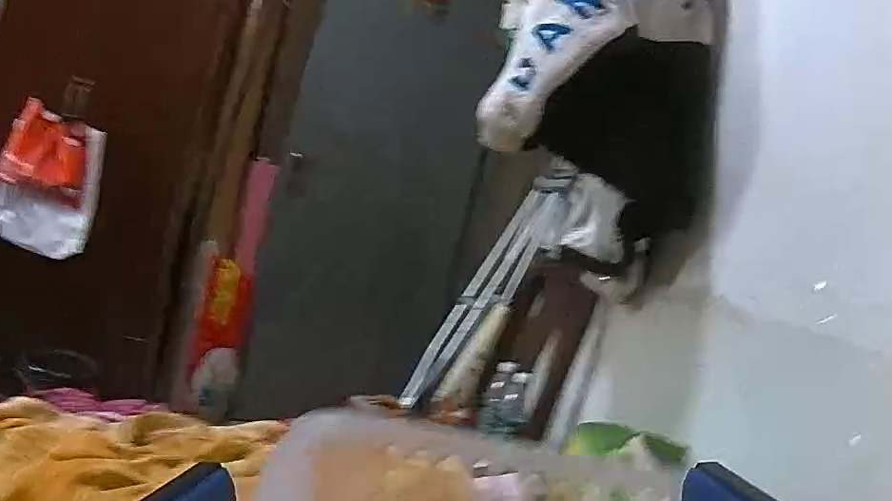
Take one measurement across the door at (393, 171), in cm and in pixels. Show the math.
Physical size ≈ 86.1 cm
Opposite edges: (260, 150), (481, 185)
Size in the image = √((481 − 260)² + (185 − 150)²) = 224 px
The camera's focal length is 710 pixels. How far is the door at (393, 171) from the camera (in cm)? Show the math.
Distance = focal length × physical size / size in the image = 710 × 86.1 / 224 = 272.9 cm
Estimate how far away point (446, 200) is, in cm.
271.3
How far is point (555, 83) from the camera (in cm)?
113.6
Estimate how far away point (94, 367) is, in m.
2.13
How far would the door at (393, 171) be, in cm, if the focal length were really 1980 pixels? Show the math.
Distance = focal length × physical size / size in the image = 1980 × 86.1 / 224 = 761.1 cm
